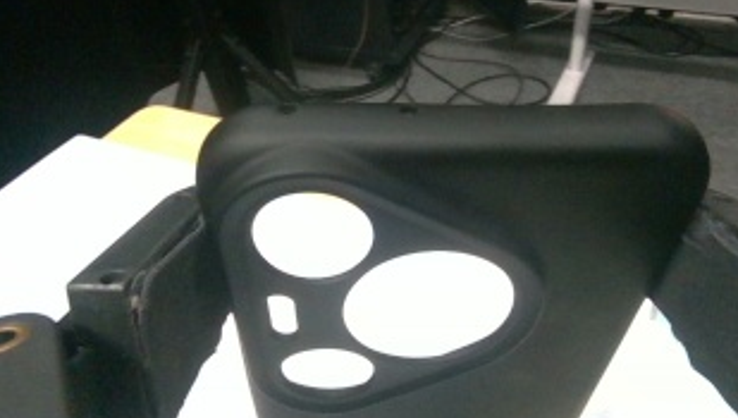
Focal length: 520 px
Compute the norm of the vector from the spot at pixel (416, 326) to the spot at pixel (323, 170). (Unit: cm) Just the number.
3.4
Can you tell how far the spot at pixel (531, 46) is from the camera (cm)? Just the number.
179.9
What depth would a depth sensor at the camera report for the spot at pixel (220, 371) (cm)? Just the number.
35.3
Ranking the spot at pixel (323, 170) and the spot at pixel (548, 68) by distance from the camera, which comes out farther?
spot at pixel (548, 68)
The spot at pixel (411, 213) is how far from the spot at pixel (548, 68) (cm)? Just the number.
178.5
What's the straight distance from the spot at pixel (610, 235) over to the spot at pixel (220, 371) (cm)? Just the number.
32.2
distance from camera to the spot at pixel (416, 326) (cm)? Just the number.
8.9
